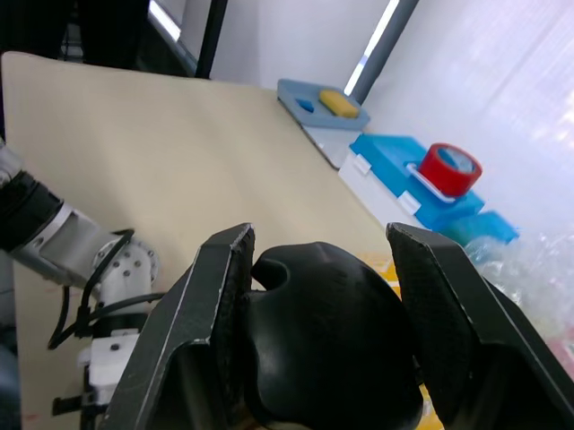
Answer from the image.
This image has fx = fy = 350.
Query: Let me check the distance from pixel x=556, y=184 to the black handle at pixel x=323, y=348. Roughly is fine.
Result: roughly 36 in
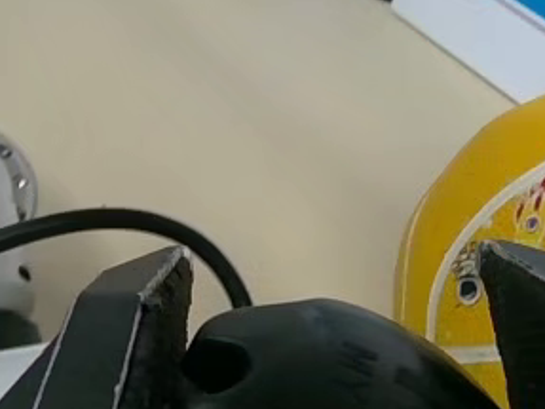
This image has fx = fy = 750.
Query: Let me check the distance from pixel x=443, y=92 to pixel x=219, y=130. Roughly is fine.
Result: roughly 8 in
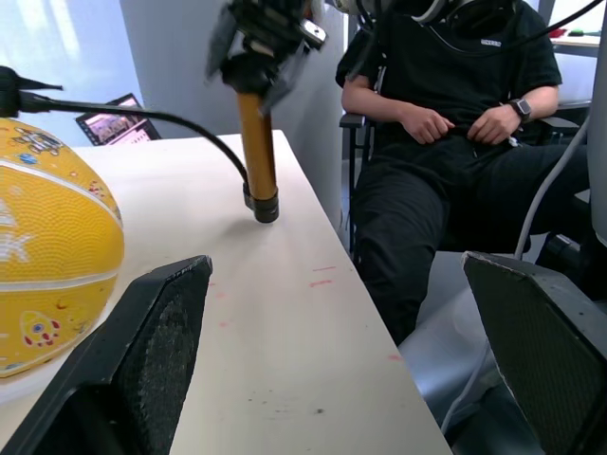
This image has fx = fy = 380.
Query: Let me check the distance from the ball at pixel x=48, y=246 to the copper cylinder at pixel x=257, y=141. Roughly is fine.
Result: roughly 8 in
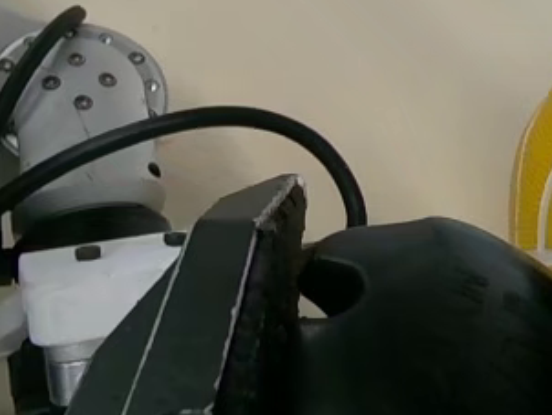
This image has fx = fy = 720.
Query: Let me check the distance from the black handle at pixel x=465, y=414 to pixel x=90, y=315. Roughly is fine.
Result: roughly 4 in
